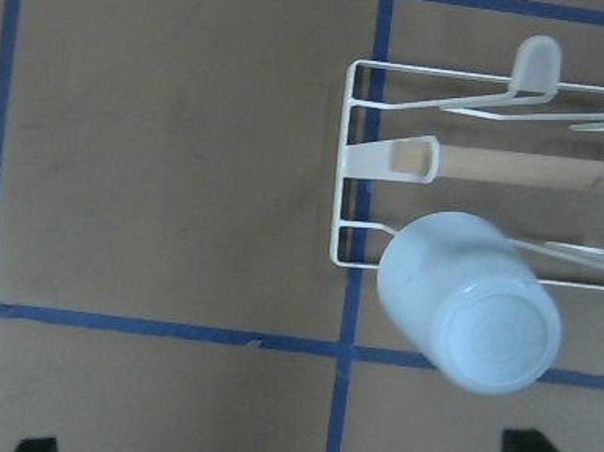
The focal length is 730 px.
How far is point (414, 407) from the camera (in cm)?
47.6
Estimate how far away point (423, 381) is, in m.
0.476
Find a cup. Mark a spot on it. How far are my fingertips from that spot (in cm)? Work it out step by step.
Where the fingertips would meet: at (275, 449), depth ≈ 16.0 cm
Cup: at (459, 290), depth ≈ 32.2 cm
Forward = object depth - fingertip depth = 32.2 - 16.0 = 16.2 cm
Right of the fingertips ≈ 9.4 cm
Down from the fingertips ≈ -1.2 cm
Straight-line distance = sqrt(forward^2 + right^2 + down^2) = sqrt(16.2^2 + 9.4^2 + (-1.2)^2) = 18.8 cm
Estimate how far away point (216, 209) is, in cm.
46.9
